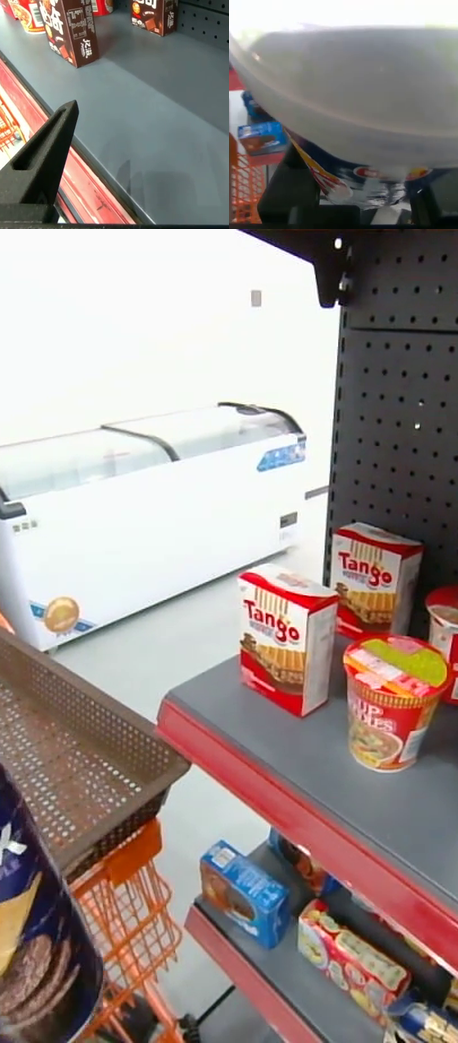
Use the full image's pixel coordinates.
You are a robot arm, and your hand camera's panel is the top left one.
Query: What is the depth value of the surface at (x=138, y=181)?
(A) 7.0 inches
(B) 4.9 inches
(C) 10.0 inches
Result: (A)
Query: What's the distance to the grey shelf board @ (x=152, y=127) from the camera position?
(A) 36.5 inches
(B) 8.6 inches
(C) 17.7 inches
Result: (B)
Query: How far into the scene is the surface at (x=226, y=187), counting from the camera?
(A) 6.4 inches
(B) 3.2 inches
Result: (A)
Query: What's the length of the vector from the grey shelf board @ (x=152, y=127) to the surface at (x=45, y=71)?
(A) 1.0 inches
(B) 1.9 inches
(C) 7.5 inches
(D) 3.8 inches
Result: (C)
Query: I'm trying to tell which is farther from the camera, the surface at (x=45, y=71) or the surface at (x=203, y=218).
(A) the surface at (x=203, y=218)
(B) the surface at (x=45, y=71)
Result: (B)
